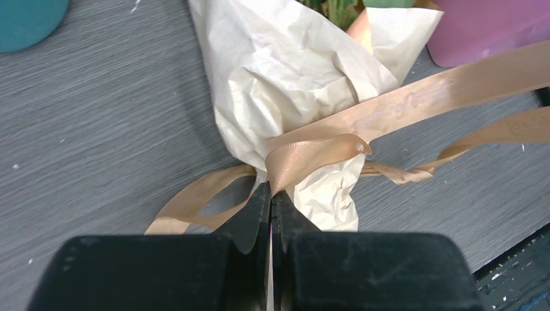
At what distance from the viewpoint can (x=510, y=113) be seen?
1.027ft

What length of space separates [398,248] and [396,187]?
27.1 cm

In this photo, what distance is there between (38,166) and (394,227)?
31.5 cm

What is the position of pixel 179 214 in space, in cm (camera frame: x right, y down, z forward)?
(-7.6, 4.7, 22.2)

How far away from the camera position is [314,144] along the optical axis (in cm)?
13.8

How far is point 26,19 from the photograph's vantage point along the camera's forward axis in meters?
0.187

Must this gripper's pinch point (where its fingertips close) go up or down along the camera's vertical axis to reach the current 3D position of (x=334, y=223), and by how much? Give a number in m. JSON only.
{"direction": "down", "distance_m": 0.031}

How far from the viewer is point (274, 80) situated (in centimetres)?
17.6

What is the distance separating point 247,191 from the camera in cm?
24.8

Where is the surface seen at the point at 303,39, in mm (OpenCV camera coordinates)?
(19, -77, 183)

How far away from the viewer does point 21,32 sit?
0.627 feet

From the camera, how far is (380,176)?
0.911ft

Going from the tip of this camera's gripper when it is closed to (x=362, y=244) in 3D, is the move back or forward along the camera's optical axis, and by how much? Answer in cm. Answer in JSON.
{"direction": "back", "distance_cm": 11.5}

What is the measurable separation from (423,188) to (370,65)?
166 mm

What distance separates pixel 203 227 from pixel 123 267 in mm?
217

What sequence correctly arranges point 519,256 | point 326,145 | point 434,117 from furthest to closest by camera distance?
point 519,256 → point 434,117 → point 326,145

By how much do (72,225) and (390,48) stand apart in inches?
10.77

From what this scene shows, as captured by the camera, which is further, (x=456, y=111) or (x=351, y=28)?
(x=456, y=111)

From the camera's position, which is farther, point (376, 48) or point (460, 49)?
point (460, 49)

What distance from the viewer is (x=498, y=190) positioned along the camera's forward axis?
31.0cm

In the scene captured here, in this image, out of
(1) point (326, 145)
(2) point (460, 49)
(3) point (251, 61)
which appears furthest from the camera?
(2) point (460, 49)

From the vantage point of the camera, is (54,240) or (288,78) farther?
(54,240)

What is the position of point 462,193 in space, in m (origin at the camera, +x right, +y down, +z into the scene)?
(0.202, 0.040, 0.299)

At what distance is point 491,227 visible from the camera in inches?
12.10

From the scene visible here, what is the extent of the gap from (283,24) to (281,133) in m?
0.071

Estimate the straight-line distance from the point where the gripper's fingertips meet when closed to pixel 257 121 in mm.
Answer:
60

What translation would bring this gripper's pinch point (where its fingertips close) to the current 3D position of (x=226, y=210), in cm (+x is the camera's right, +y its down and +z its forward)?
(-3.9, 2.9, 9.4)
